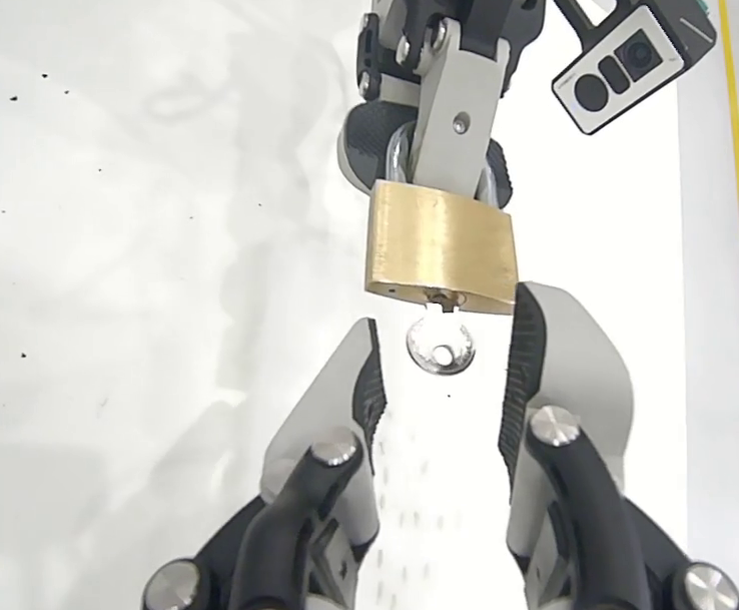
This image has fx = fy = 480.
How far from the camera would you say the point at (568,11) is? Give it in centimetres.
21.6
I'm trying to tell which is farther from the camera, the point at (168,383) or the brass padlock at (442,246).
point at (168,383)
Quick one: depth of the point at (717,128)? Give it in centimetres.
213.2
